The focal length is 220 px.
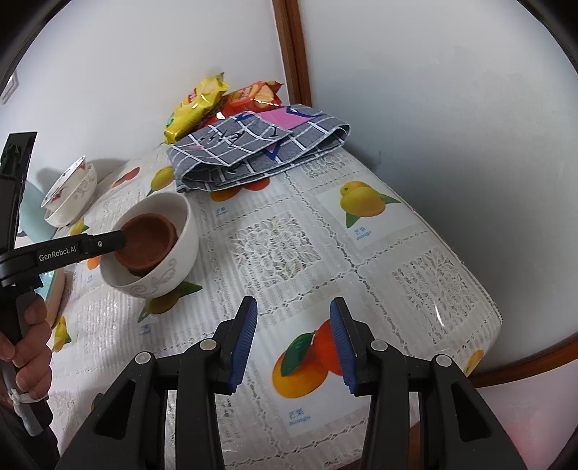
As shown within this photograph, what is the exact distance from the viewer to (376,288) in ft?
0.595

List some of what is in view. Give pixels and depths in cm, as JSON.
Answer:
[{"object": "brown bowl", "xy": [148, 235], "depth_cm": 20.3}]

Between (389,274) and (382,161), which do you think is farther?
(382,161)

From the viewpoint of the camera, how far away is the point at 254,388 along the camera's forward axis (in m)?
0.149

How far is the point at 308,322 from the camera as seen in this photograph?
0.176 m

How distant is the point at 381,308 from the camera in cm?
17.1

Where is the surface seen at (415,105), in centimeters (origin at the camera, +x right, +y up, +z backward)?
(19.7, 22.8, -26.7)

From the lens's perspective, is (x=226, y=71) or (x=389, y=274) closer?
(x=389, y=274)

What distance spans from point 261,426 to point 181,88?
672 mm

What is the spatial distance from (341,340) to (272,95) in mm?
449

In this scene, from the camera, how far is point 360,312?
0.564 ft

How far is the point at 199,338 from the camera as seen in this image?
6.97 inches

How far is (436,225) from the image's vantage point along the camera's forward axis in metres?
0.355

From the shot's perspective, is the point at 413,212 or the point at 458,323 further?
the point at 413,212

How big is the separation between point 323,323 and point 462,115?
1.050ft

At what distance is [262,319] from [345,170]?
0.215 meters

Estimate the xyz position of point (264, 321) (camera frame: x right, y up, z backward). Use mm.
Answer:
(-25, -64, -182)

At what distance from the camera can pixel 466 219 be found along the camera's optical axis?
0.279 m
